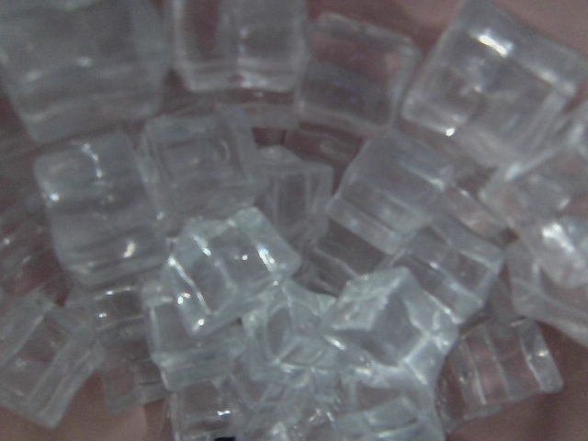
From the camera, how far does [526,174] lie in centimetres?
9.3

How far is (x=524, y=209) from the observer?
96mm

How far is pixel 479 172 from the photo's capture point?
106 mm

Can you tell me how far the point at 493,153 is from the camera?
94 mm

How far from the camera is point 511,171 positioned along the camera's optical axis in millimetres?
94

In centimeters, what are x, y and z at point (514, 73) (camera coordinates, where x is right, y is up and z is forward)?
(4.4, 3.0, 8.6)

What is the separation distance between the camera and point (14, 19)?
0.224 ft

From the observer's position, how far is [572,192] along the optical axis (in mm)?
91

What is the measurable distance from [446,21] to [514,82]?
1.9cm

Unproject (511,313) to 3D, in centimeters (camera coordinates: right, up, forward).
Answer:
(6.5, -2.7, 12.8)

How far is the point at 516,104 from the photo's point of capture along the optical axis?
0.289ft

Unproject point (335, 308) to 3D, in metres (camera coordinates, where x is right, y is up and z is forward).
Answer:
(0.011, -0.023, 0.116)

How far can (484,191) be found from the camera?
101 mm
